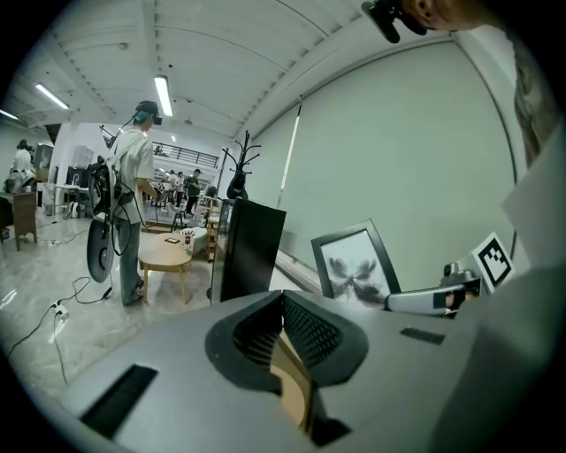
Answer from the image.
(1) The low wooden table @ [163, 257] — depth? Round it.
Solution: 0.9 m
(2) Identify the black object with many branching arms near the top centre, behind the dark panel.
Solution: It is a black coat rack with branching hooks.
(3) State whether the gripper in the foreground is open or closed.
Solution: The gripper is closed, with its black fingertips nearly together.
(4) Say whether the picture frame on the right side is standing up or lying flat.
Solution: Standing up, leaning back slightly.
